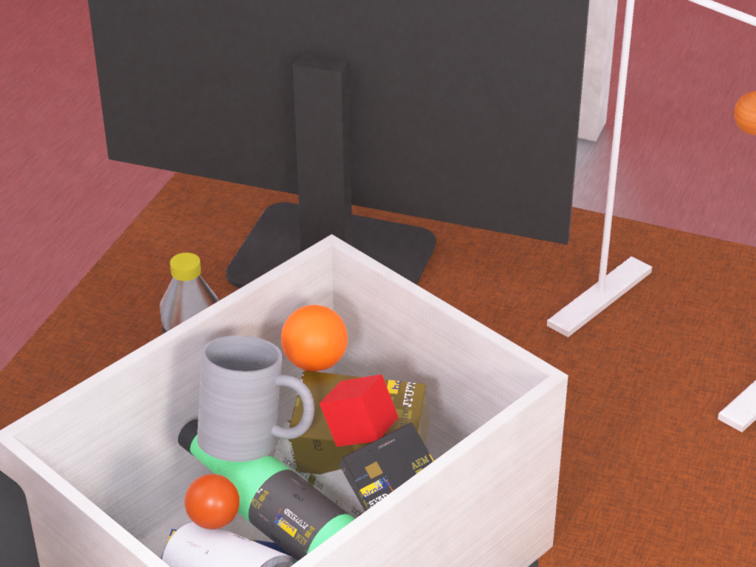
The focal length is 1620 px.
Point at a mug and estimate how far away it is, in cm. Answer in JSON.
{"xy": [244, 399], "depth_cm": 142.3}
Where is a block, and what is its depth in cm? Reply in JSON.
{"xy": [359, 410], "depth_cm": 142.3}
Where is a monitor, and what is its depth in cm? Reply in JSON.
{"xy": [354, 114], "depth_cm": 177.8}
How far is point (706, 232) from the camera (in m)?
3.125
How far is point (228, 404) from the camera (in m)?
1.426
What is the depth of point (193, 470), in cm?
157.9
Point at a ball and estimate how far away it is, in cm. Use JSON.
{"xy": [212, 501], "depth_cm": 135.7}
